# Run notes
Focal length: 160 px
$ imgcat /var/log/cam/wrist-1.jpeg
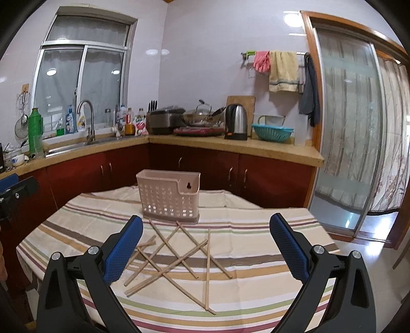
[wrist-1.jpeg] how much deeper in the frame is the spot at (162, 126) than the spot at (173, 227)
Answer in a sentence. From the camera, the spot at (162, 126) is more distant than the spot at (173, 227) by 78 cm.
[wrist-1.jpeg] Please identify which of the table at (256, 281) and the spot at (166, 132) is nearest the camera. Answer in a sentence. Looking at the table at (256, 281) and the spot at (166, 132), what sits nearer the lens is the table at (256, 281).
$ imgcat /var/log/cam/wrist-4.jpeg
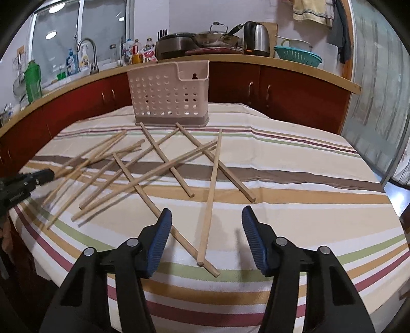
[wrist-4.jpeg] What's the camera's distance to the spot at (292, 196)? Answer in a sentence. The distance from the camera to the spot at (292, 196) is 17 cm.
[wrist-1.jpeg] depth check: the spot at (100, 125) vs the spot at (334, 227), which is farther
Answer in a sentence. When the spot at (100, 125) and the spot at (334, 227) are compared by camera distance, the farther is the spot at (100, 125).
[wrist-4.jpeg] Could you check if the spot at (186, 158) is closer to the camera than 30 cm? Yes.
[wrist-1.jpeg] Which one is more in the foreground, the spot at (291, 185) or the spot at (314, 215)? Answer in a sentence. From the camera's viewpoint, the closer of the spot at (291, 185) and the spot at (314, 215) is the spot at (291, 185).
